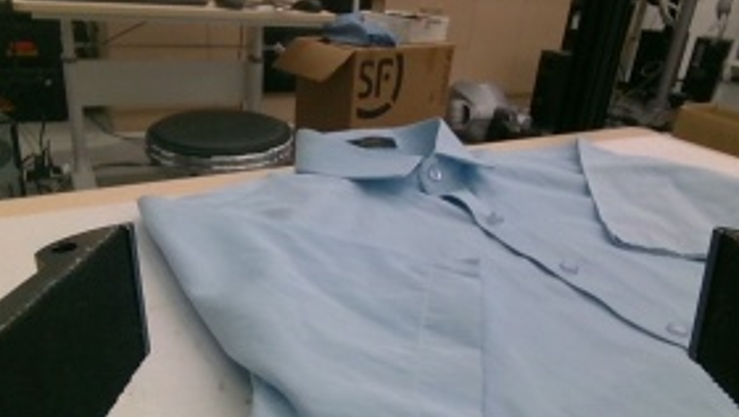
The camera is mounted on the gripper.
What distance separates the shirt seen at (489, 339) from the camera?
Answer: 27.9 cm
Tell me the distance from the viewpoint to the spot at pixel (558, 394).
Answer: 24.6 cm
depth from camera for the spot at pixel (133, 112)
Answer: 246.6 cm
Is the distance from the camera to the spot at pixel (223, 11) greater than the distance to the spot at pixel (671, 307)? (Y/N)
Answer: Y
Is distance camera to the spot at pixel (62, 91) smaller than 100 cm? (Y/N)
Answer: N
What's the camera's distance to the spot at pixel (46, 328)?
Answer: 6.7 cm
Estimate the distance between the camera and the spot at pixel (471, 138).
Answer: 266.0 cm
